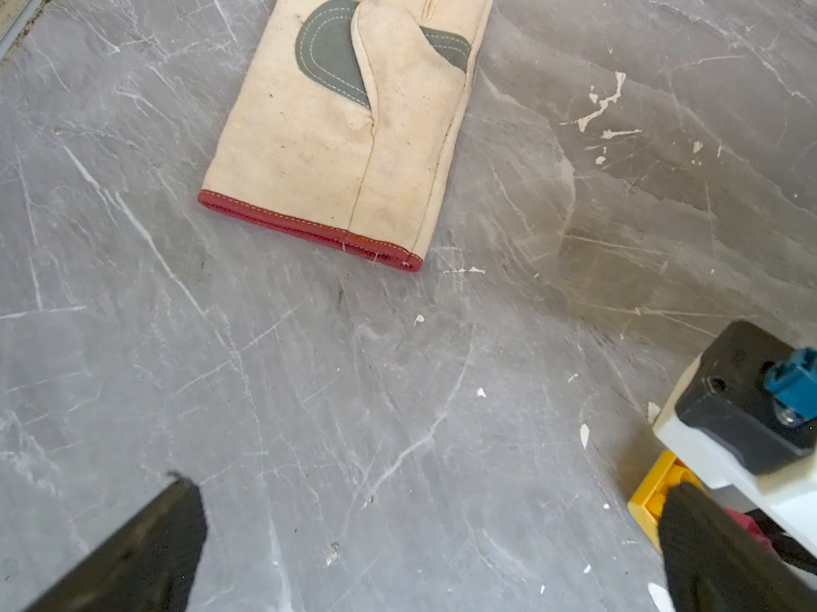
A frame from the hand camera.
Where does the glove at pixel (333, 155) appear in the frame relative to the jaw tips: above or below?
above

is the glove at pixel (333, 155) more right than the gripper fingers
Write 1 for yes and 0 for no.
0

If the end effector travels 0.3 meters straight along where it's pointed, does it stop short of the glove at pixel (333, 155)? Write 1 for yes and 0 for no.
0

